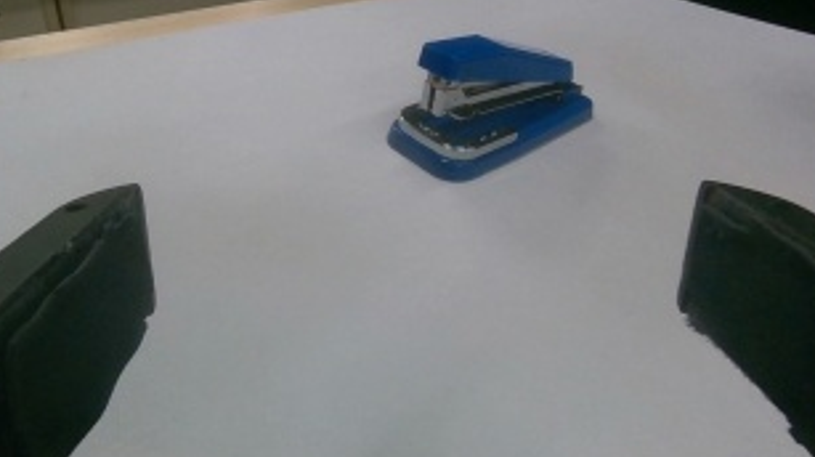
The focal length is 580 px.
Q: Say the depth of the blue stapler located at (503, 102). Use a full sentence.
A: The camera sees the blue stapler located at (503, 102) at a depth of 0.312 m.
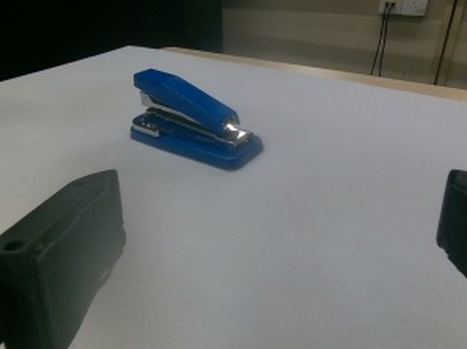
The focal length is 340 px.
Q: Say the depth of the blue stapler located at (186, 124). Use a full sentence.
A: The camera sees the blue stapler located at (186, 124) at a depth of 0.306 m.
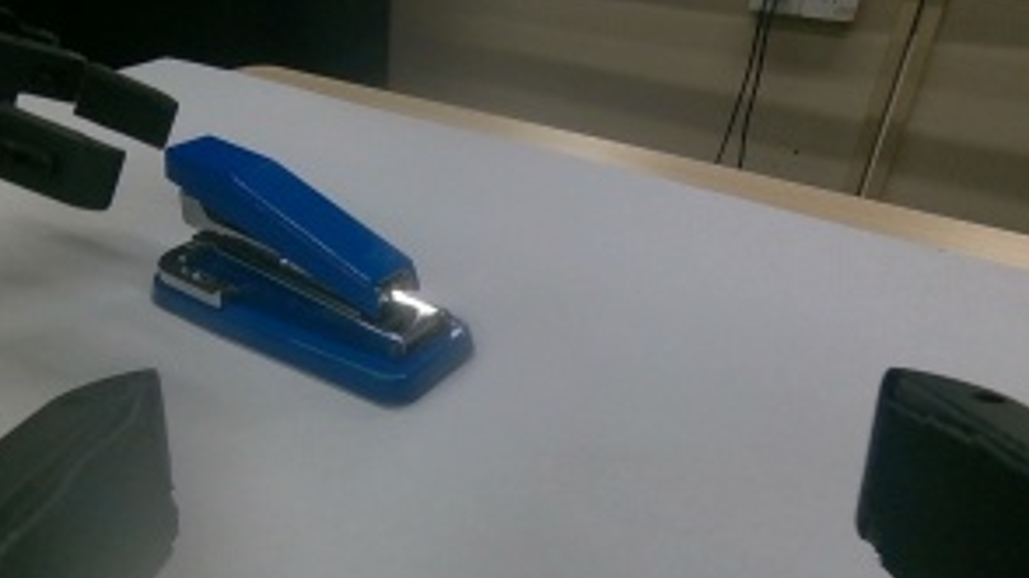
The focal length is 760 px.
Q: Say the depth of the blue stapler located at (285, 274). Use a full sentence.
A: The camera sees the blue stapler located at (285, 274) at a depth of 0.279 m.
